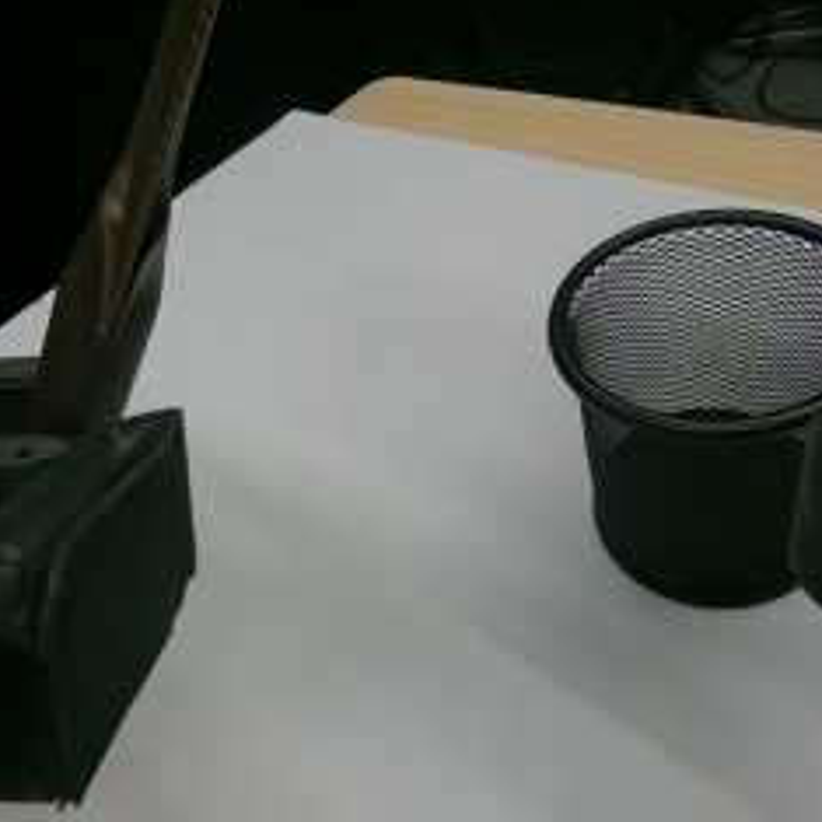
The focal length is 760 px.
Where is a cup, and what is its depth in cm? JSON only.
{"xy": [729, 309], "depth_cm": 24.7}
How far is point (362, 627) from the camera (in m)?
0.281
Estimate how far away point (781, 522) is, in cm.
21.9
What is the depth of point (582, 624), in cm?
26.1
